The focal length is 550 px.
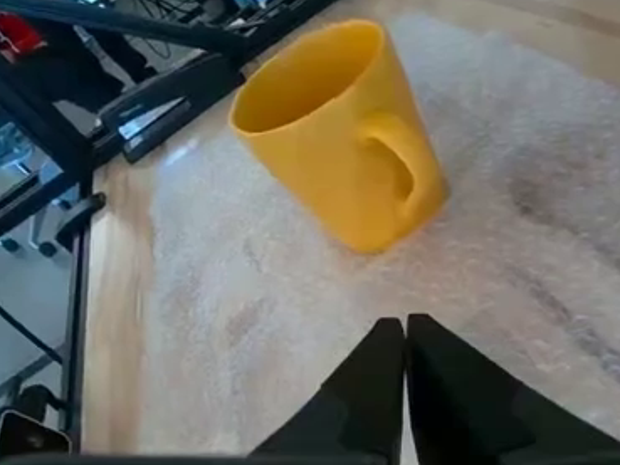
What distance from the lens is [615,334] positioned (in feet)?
0.647

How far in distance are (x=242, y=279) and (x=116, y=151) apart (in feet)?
1.204

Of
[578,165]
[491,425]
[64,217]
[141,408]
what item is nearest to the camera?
[491,425]

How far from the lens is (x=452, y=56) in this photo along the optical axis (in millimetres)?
409

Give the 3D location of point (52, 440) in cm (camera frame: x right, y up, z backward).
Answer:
(-14.0, -11.5, -30.8)

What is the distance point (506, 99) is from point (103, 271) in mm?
345

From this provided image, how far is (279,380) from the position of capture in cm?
27.7

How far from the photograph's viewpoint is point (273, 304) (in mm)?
322

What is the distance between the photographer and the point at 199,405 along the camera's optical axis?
297 millimetres

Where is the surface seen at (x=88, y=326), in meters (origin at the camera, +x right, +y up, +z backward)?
(-0.164, -0.071, -0.420)

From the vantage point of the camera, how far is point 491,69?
36.8 centimetres

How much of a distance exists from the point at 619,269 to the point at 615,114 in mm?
104

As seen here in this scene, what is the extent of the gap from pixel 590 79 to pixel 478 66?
0.301 feet

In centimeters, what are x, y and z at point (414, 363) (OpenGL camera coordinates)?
(1.7, -2.1, -8.6)

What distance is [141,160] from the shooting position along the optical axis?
606 millimetres

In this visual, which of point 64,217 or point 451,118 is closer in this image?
point 451,118

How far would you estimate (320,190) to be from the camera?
26.7cm

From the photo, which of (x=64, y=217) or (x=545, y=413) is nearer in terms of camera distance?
(x=545, y=413)

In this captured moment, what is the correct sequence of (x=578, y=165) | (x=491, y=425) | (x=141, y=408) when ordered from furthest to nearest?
1. (x=141, y=408)
2. (x=578, y=165)
3. (x=491, y=425)

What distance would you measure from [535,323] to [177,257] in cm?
27.8

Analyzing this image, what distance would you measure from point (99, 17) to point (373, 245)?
0.436m

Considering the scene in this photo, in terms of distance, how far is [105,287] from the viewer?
1.469 feet

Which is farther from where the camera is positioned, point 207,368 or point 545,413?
point 207,368
